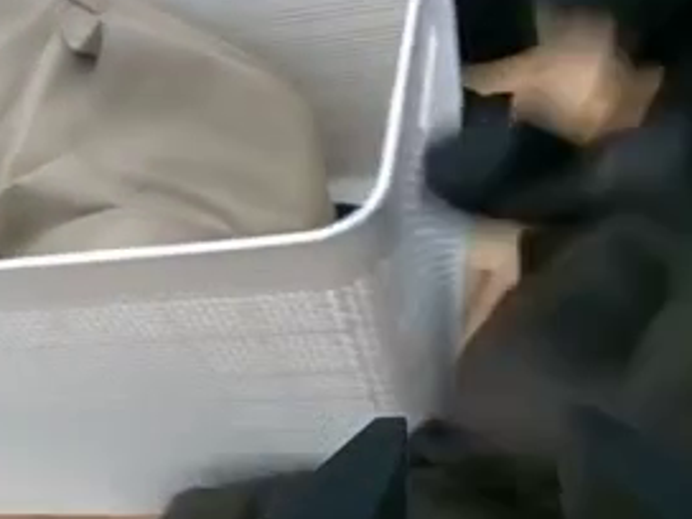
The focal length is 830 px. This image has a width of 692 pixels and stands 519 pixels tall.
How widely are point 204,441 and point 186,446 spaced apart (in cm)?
1.2

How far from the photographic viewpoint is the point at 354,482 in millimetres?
81

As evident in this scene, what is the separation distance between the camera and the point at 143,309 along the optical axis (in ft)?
0.95

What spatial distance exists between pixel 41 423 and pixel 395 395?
0.527 ft

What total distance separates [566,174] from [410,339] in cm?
11.6

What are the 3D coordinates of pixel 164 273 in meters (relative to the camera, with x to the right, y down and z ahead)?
(-0.059, 0.005, 0.272)

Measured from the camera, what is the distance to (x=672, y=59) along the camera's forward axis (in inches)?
7.98

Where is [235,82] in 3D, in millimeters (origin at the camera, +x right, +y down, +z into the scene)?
(-56, -90, 432)

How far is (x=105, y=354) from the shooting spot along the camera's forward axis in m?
0.32

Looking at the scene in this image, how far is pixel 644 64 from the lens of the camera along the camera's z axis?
0.21m

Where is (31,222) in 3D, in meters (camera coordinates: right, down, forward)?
(-0.138, -0.016, 0.375)

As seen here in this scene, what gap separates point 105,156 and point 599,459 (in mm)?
328

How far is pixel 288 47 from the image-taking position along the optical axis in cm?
52.8

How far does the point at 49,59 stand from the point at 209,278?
235mm

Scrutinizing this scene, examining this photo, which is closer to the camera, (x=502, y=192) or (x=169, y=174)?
(x=502, y=192)

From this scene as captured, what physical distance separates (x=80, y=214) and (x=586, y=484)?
309 millimetres

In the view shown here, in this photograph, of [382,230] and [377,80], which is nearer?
[382,230]

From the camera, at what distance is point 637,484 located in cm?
7.7

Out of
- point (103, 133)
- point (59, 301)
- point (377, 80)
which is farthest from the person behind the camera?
point (377, 80)

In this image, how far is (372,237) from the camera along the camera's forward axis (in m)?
0.26

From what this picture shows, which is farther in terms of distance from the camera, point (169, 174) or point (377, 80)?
point (377, 80)

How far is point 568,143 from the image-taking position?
22.8 centimetres

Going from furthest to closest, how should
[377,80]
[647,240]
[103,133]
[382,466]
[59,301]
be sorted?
[377,80], [103,133], [59,301], [647,240], [382,466]
